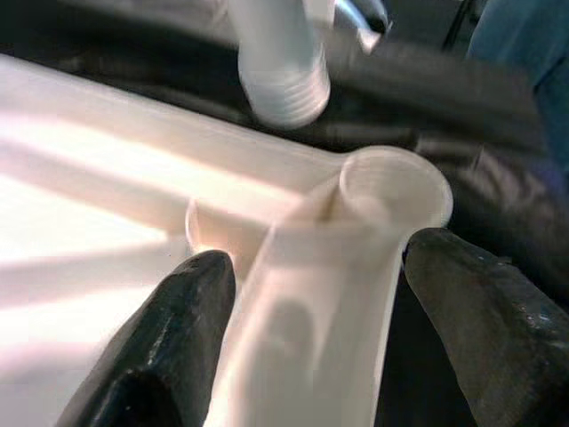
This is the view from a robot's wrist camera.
Prompt: Is the point at <410, 264> farther from the camera than the point at <498, 409>, or is it the other way around?
Response: the point at <410, 264>

Prompt: Depth reading at the point at <511, 369>?
Response: 63 millimeters

Prompt: quick q: the point at <493, 404> under 100 millimeters from the cam? True or false?
Response: true

Prompt: From where this photo was taken, how far away is the point at <227, 316>?
Response: 92 millimeters

Prompt: From where this photo was taken, how far away is the point at <142, 341>?
Response: 58 millimeters

Prompt: Could you estimate how far the point at <507, 328> is from the camera?
Response: 66 millimeters

Prompt: If you measured straight from the point at <227, 316> to the point at <493, 404> with a ruler, what would you get?
Response: 61 millimeters

